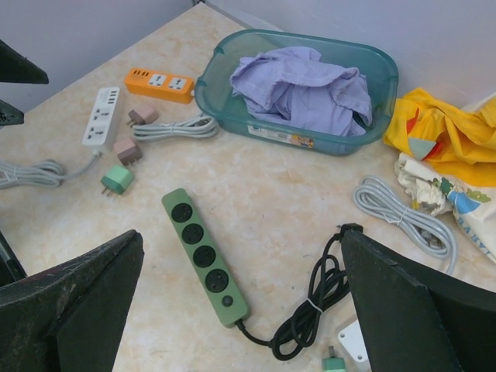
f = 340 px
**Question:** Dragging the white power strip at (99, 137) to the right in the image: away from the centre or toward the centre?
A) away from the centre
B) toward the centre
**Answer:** B

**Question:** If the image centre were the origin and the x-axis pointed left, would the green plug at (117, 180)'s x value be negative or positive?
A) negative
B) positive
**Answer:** B

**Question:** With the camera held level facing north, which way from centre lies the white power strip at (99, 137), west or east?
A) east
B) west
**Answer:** B

